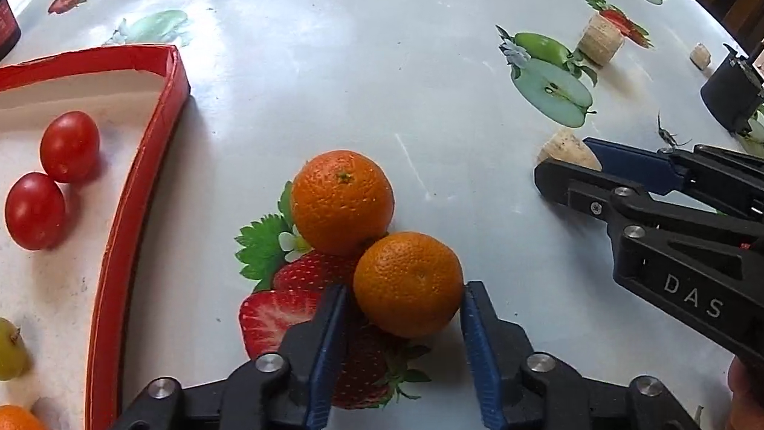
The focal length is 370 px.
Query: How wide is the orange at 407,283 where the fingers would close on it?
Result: 3.4 centimetres
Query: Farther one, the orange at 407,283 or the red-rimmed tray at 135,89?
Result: The red-rimmed tray
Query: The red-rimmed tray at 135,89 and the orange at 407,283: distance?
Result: 16.6 centimetres
